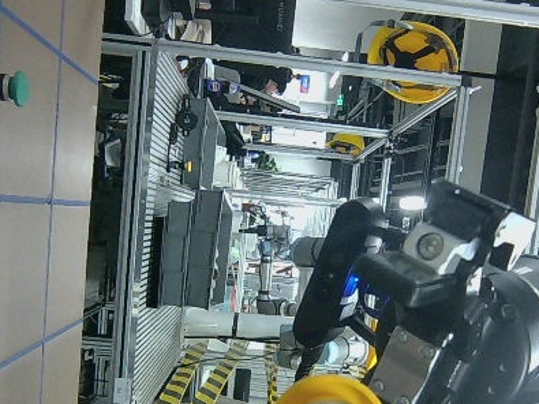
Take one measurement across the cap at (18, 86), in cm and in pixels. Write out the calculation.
Actual size ≈ 3.6 cm
Opposite edges: (18, 71), (18, 105)
Size in pixels = 105 − 71 = 34 px
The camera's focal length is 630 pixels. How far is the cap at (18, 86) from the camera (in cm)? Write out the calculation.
Depth = focal length × actual size / size in pixels = 630 × 3.6 / 34 = 66.7 cm
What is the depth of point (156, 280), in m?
2.127
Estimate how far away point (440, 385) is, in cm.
25.9
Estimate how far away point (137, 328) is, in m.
1.972
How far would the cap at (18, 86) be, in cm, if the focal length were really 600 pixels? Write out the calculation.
Depth = focal length × actual size / size in pixels = 600 × 3.6 / 34 = 63.5 cm
